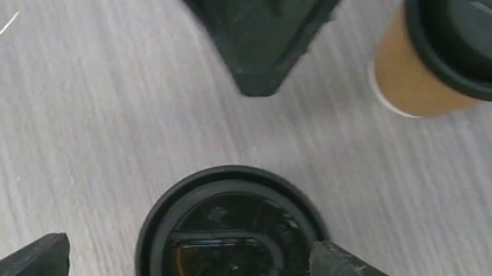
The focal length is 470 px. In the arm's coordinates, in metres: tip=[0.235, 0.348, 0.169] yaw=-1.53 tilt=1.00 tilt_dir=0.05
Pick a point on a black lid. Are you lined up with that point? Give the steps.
Black lid: pixel (227, 238)
Going straight down, the gripper lands at: (190, 253)
Gap right in the picture ≈ 0.016 m
Gap up in the picture ≈ 0.006 m
Picture right, in the arm's axes = (cos(yaw), sin(yaw)) = (cos(-1.53), sin(-1.53)) = (0.041, -0.999)
Picture up, in the arm's axes = (-sin(yaw), cos(yaw)) = (0.999, 0.041)
Move = gap right × picture right + gap up × picture up = 0.016 × (0.041, -0.999) + 0.006 × (0.999, 0.041) = (0.007, -0.016) m
Goal = tip + move = (0.235, 0.348) + (0.007, -0.016) = (0.242, 0.332) m
Distance to move = √(0.007² + (-0.016)²) = 0.017 m
Lined up (within 0.02 m)? 0.017 < 0.02, so yes
